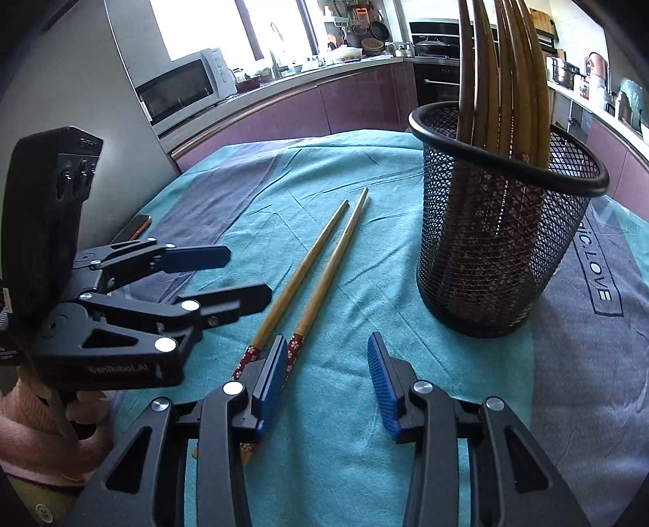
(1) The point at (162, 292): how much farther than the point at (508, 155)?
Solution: approx. 10.8cm
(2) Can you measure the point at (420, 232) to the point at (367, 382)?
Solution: approx. 10.9cm
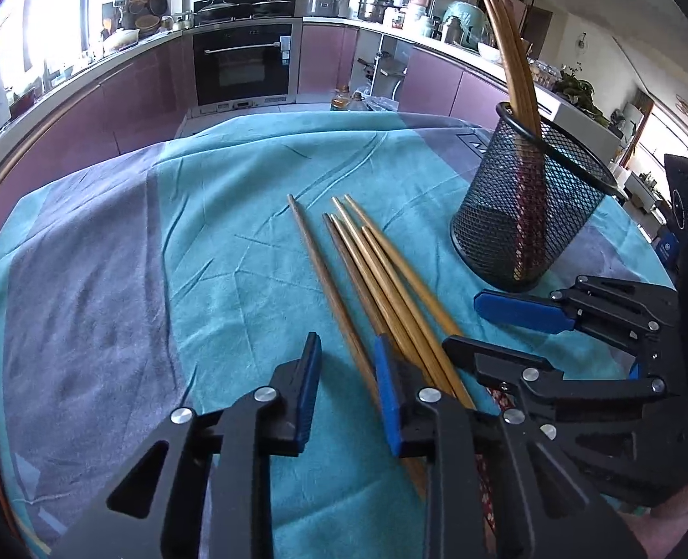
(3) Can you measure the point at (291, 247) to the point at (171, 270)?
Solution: approx. 7.2cm
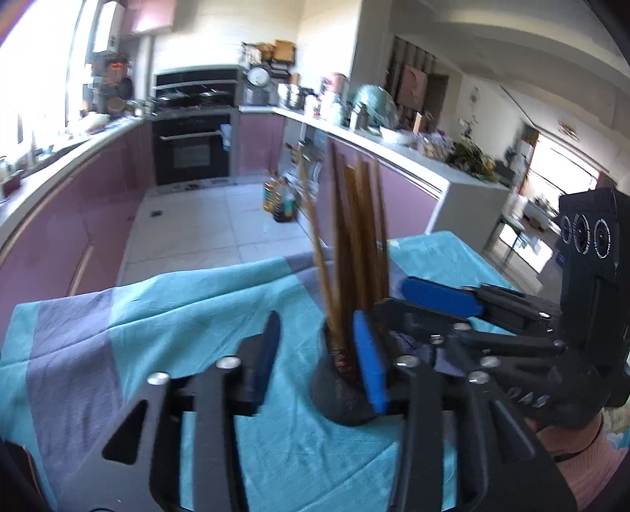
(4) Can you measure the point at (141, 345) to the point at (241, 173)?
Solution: approx. 225.9cm
